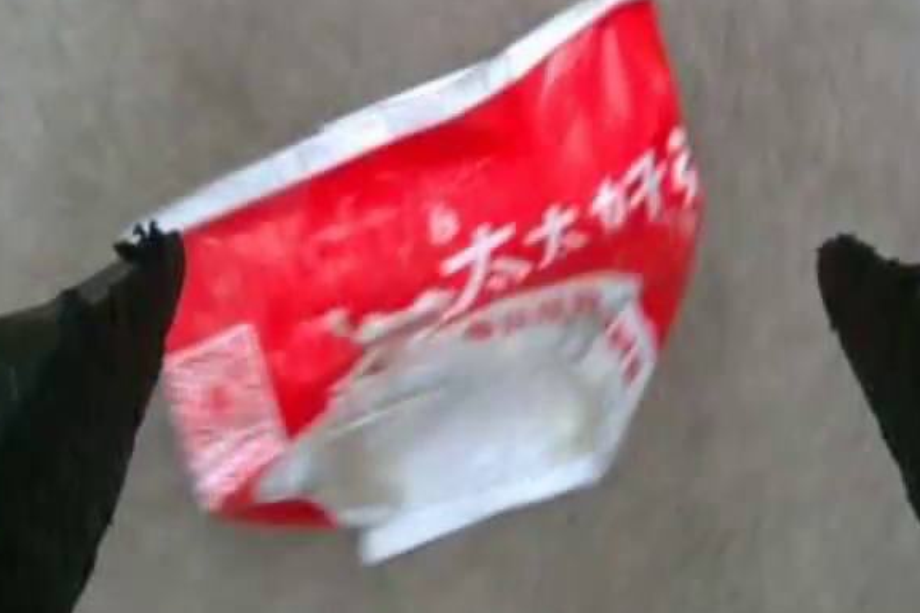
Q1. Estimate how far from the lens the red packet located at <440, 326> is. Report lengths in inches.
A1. 8.2 in

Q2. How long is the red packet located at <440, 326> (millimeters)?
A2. 152 mm

